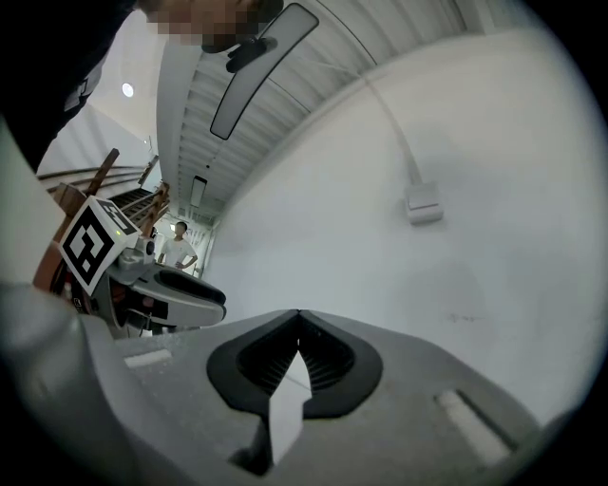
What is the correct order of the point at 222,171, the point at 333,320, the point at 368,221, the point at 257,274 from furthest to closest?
the point at 222,171 → the point at 257,274 → the point at 368,221 → the point at 333,320

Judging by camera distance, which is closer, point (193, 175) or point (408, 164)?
point (408, 164)

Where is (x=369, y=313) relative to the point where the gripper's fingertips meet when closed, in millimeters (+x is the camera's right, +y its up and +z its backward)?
(188, -143, -216)

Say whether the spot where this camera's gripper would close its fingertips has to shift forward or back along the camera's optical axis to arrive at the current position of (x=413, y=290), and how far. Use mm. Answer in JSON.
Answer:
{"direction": "forward", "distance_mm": 157}

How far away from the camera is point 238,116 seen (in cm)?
89.3

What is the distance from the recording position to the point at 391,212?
360 mm

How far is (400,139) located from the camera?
0.380 metres

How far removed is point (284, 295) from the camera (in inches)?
23.47

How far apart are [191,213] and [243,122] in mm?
3230

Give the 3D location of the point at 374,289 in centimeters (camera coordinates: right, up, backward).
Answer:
(19.7, -13.5, -33.4)

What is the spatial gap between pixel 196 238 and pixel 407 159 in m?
4.859

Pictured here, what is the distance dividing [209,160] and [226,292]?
191.6 centimetres

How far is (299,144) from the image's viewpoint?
3.282 ft

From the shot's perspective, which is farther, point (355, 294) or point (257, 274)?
point (257, 274)

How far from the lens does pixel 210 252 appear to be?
2.760m

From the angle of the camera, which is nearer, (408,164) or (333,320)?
(333,320)

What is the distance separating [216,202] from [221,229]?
1100 millimetres

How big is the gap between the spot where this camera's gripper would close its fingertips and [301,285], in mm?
453

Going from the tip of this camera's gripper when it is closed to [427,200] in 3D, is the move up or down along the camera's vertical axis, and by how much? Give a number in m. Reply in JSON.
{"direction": "up", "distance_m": 0.137}

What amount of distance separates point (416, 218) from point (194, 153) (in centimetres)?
258.7

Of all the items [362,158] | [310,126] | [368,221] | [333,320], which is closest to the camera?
[333,320]

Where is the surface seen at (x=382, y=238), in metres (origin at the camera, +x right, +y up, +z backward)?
(0.230, -0.002, -0.362)

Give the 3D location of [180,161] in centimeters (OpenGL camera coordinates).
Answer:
(-196.9, 126.5, -180.7)

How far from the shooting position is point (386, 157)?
16.28 inches

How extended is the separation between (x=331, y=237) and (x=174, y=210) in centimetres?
461.3

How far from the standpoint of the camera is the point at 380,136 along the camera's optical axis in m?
0.450

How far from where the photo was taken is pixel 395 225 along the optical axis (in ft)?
1.123
